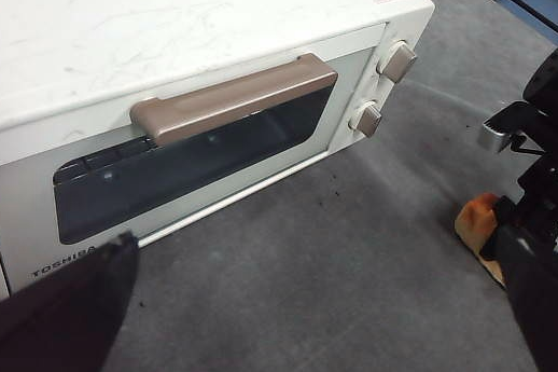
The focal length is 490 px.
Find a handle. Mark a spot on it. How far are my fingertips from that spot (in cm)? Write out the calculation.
Where the fingertips would meet: pixel (323, 243), depth ≈ 12.3 cm
Handle: pixel (236, 96), depth ≈ 28.5 cm
Ahead = object depth - fingertip depth = 28.5 - 12.3 = 16.2 cm
Right of the fingertips ≈ -5.0 cm
Down from the fingertips ≈ -4.7 cm
Straight-line distance = sqrt(ahead^2 + right^2 + down^2) = sqrt(16.2^2 + (-5.0)^2 + (-4.7)^2) = 17.6 cm
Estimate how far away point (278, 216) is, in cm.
47.0
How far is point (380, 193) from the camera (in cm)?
52.9
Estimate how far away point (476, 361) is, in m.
0.426
